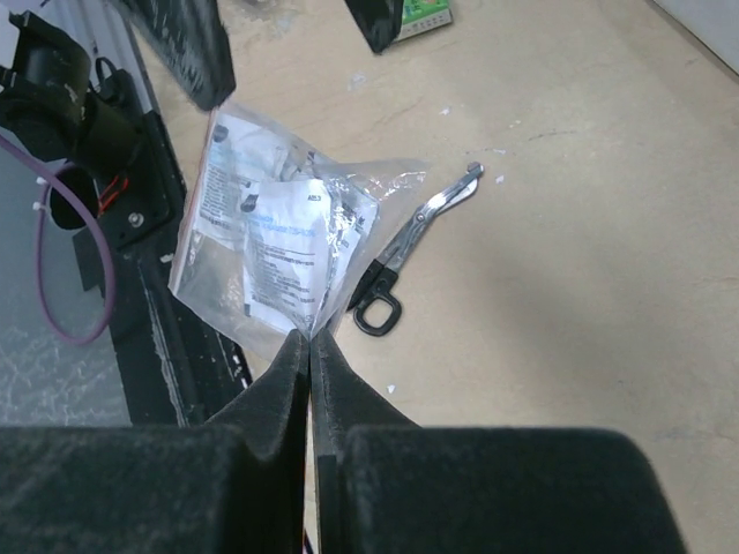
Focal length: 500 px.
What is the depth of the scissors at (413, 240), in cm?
36.2
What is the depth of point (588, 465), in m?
0.033
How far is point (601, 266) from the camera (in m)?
0.314
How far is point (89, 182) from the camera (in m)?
0.510
